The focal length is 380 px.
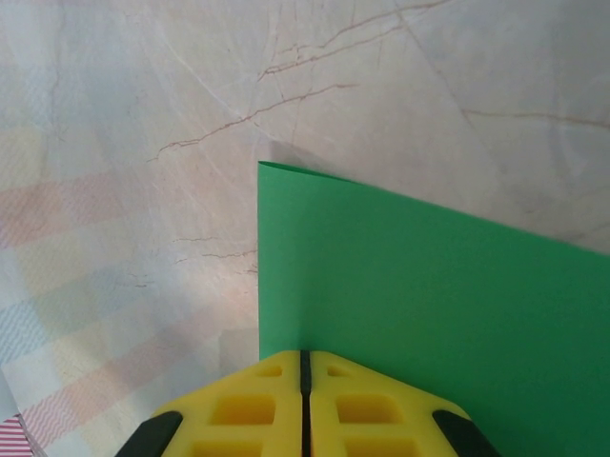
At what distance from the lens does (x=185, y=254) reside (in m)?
0.115

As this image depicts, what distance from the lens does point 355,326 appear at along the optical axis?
0.079 metres

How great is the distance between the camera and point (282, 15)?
68 mm

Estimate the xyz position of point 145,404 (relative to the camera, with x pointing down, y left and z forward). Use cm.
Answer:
(8.6, 7.7, 18.4)

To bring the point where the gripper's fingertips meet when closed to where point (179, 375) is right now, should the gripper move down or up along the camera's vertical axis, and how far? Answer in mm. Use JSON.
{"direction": "down", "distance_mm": 22}

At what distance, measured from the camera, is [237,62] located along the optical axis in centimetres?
7.8

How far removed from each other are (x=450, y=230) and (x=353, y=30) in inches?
1.42

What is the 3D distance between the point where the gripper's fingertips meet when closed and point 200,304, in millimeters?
43

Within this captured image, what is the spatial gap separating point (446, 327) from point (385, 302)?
0.039 feet

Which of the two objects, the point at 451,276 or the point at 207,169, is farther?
the point at 207,169

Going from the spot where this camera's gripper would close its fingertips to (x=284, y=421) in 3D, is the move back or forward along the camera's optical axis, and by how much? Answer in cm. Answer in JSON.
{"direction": "back", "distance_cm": 3.2}

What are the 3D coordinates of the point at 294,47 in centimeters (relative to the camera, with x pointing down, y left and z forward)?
(-3.3, 0.1, 6.8)

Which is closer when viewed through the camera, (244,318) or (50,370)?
(244,318)

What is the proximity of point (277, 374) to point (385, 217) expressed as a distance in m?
0.040

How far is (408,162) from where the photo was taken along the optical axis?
0.062 meters

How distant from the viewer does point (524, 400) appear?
0.201 ft

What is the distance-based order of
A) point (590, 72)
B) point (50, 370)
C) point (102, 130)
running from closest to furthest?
1. point (590, 72)
2. point (102, 130)
3. point (50, 370)

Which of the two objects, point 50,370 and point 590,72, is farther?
point 50,370

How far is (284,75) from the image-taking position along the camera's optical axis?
72mm

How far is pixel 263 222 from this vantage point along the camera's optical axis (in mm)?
86

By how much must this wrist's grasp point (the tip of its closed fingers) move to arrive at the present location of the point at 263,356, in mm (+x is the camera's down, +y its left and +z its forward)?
(-1, 12, 9)

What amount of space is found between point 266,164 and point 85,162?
95 millimetres

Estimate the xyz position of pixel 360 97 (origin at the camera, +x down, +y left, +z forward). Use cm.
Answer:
(-2.2, -1.0, 6.3)

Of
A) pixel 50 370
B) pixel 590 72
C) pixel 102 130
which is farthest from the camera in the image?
pixel 50 370

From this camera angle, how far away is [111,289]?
16.4 cm
